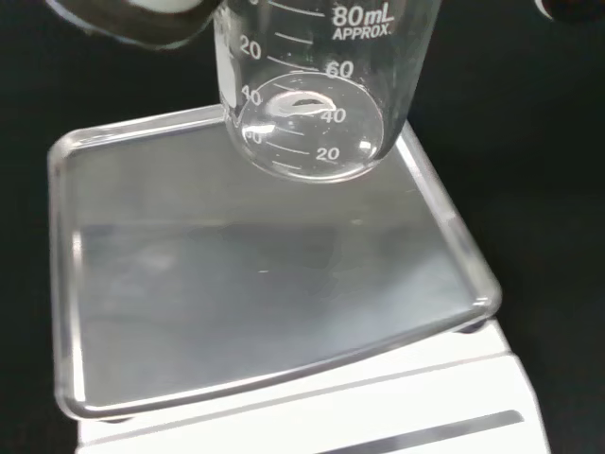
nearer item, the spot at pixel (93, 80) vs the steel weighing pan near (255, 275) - the steel weighing pan near (255, 275)
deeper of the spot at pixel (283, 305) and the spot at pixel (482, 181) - the spot at pixel (482, 181)
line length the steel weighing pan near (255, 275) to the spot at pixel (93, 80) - 0.168 metres
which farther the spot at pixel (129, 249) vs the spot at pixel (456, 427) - the spot at pixel (129, 249)
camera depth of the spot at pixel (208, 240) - 0.277 metres
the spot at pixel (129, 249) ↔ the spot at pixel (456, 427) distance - 0.165 metres
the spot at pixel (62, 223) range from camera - 0.283 metres
